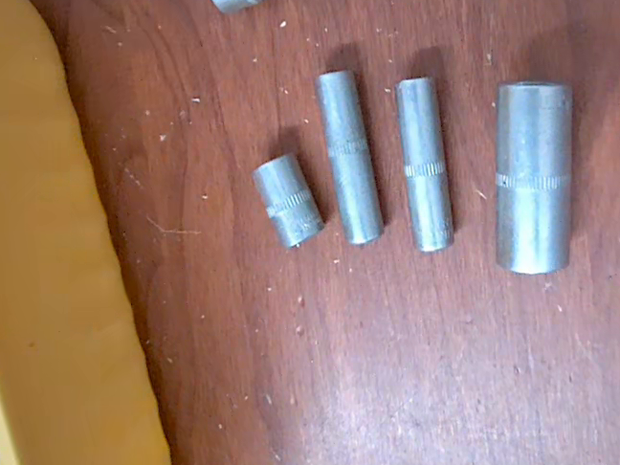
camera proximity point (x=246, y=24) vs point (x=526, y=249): point (x=526, y=249)
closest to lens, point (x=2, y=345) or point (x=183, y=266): point (x=2, y=345)
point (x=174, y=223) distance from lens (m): 0.23
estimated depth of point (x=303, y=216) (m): 0.19
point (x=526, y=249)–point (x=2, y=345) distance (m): 0.13
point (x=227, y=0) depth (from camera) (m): 0.19
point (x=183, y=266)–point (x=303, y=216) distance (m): 0.05
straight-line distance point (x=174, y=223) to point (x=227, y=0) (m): 0.07
